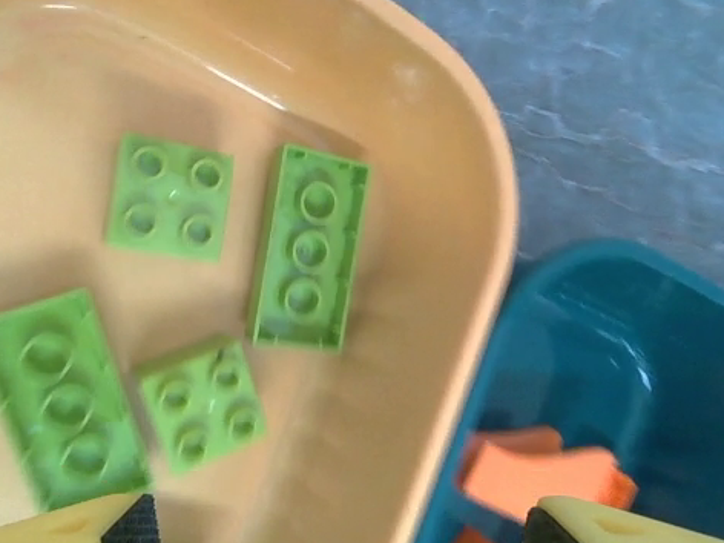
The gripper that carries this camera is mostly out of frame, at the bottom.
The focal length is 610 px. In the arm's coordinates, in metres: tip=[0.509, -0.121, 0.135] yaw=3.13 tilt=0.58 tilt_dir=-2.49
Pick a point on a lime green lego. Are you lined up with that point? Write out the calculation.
Lime green lego: at (42, 353)
Going straight down, the gripper lands at: (199, 391)
Gap right in the image ~ -0.042 m
Gap up in the image ~ 0.014 m
Image right, in the arm's axes = (cos(yaw), sin(yaw)) = (cos(3.13), sin(3.13)) = (-1.000, 0.012)
Image up, in the arm's axes = (-sin(yaw), cos(yaw)) = (-0.012, -1.000)
Move = gap right * image right + gap up * image up = -0.042 * (-1.000, 0.012) + 0.014 * (-0.012, -1.000) = (0.042, -0.015) m
Target = tip + move = (0.509, -0.121) + (0.042, -0.015) = (0.551, -0.136) m
Distance to move = sqrt(0.042**2 + (-0.015)**2) = 0.045 m
Lined up (within 0.02 m)? 0.045 >= 0.02, so no
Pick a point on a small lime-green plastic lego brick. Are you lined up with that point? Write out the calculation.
Small lime-green plastic lego brick: at (172, 195)
Going straight down, the gripper lands at: (199, 391)
Gap right in the image ~ -0.006 m
Gap up in the image ~ 0.057 m
Image right, in the arm's axes = (cos(yaw), sin(yaw)) = (cos(3.13), sin(3.13)) = (-1.000, 0.012)
Image up, in the arm's axes = (-sin(yaw), cos(yaw)) = (-0.012, -1.000)
Move = gap right * image right + gap up * image up = -0.006 * (-1.000, 0.012) + 0.057 * (-0.012, -1.000) = (0.005, -0.057) m
Target = tip + move = (0.509, -0.121) + (0.005, -0.057) = (0.514, -0.178) m
Distance to move = sqrt(0.005**2 + (-0.057)**2) = 0.057 m
Lined up (within 0.02 m)? 0.057 >= 0.02, so no
